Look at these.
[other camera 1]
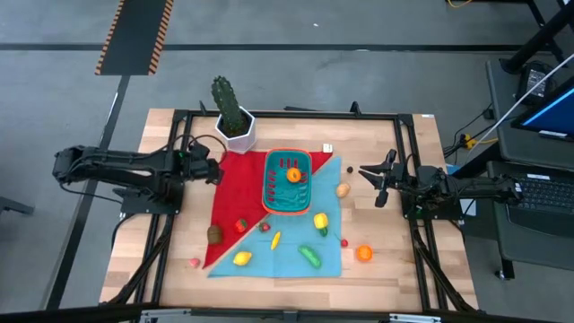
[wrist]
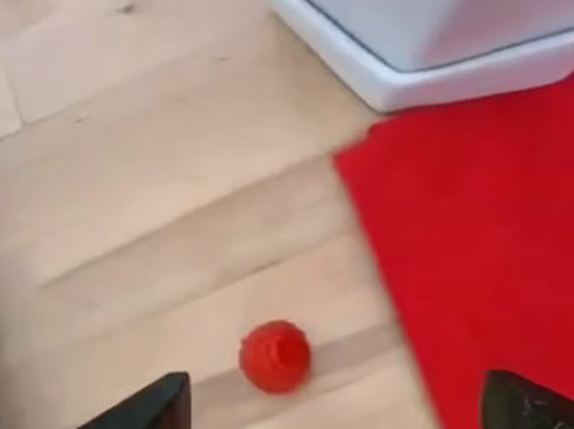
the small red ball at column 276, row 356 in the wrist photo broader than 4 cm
No
